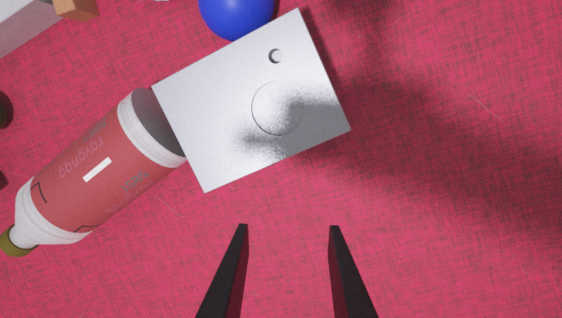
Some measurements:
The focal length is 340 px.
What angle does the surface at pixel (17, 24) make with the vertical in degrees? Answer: 0°
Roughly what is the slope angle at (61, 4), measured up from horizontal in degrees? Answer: 0°
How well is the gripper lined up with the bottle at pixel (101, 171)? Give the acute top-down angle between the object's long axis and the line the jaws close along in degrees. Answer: 37°
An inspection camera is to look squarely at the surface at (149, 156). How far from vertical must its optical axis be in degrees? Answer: 32°
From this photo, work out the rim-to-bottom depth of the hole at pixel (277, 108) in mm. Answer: 3 millimetres
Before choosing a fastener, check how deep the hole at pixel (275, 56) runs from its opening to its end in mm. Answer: 11 millimetres
